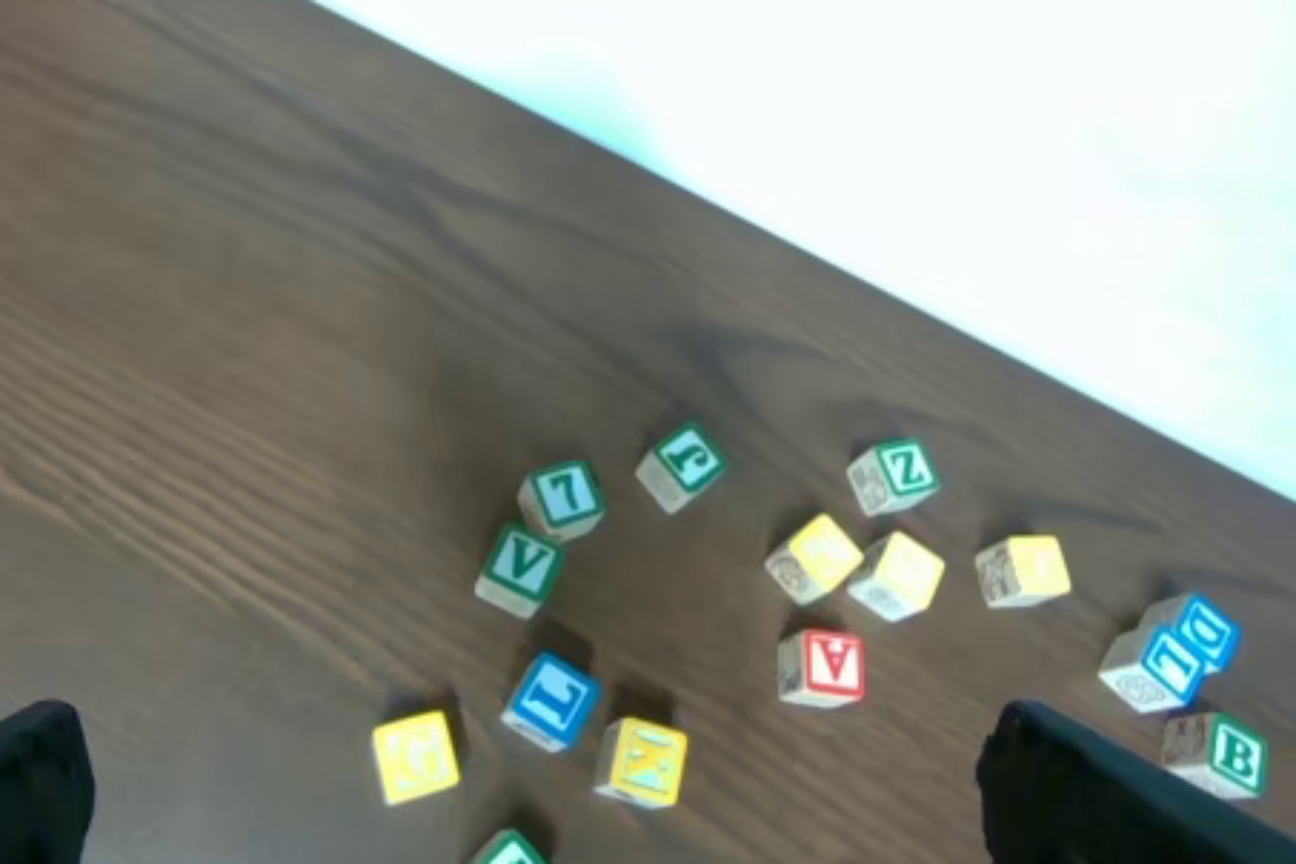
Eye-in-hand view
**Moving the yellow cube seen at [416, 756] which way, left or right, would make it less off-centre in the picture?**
right

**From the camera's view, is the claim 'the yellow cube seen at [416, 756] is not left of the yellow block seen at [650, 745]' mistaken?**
yes

